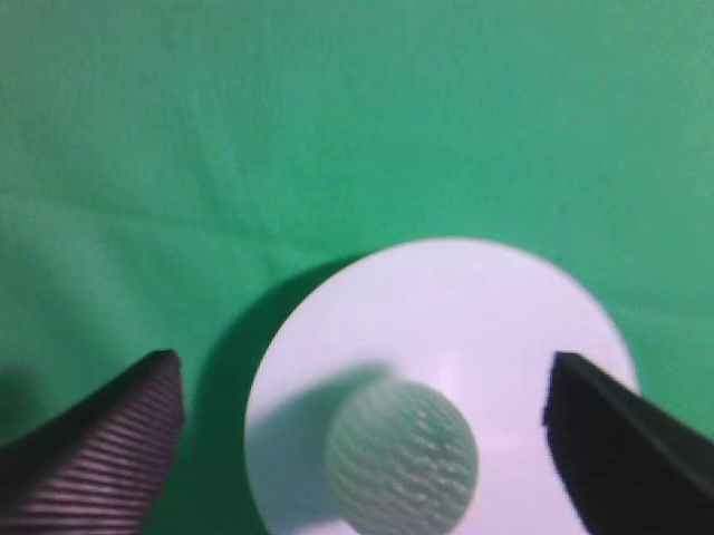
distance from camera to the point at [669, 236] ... 17 centimeters.
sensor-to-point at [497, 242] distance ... 18 centimeters.
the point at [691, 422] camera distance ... 17 centimeters.
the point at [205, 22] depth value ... 19 centimeters.
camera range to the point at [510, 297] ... 17 centimeters.
